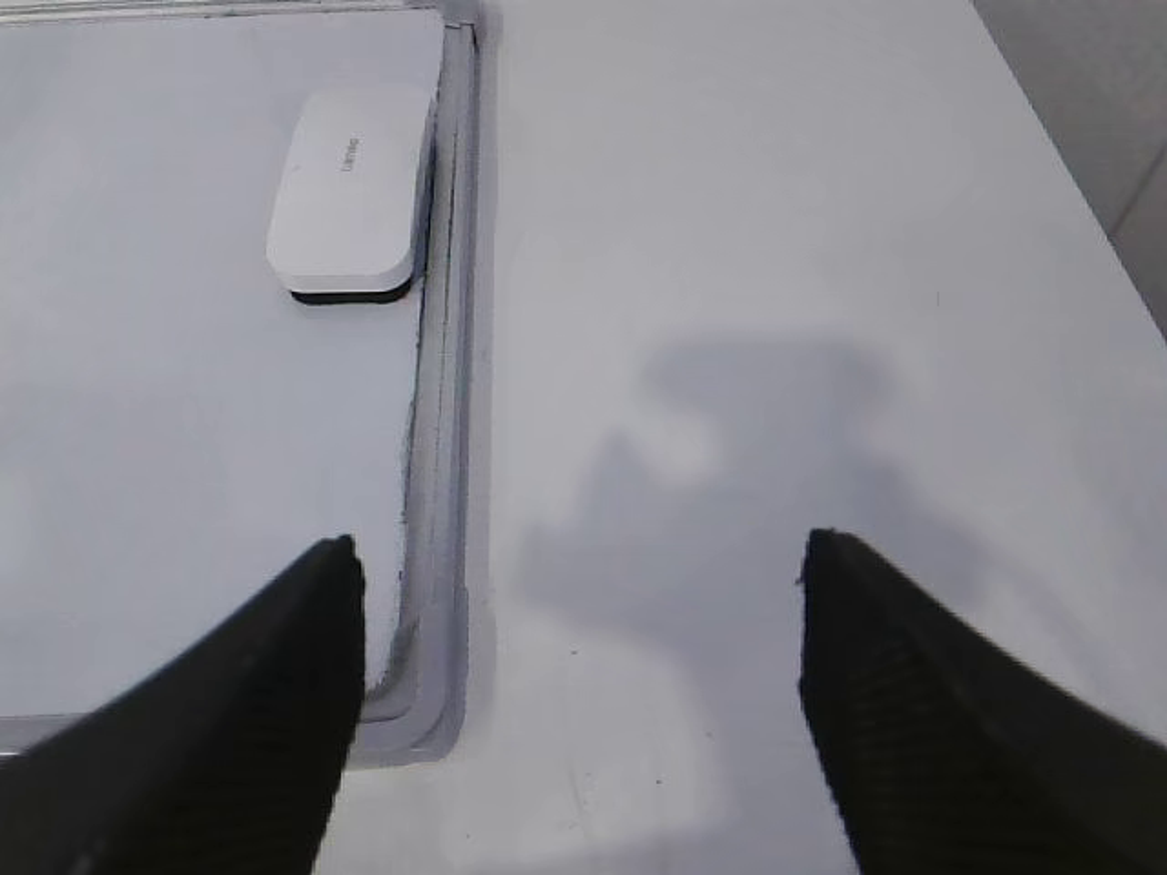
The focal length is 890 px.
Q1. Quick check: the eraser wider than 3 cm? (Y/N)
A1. Y

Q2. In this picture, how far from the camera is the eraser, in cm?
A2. Approximately 39.9 cm

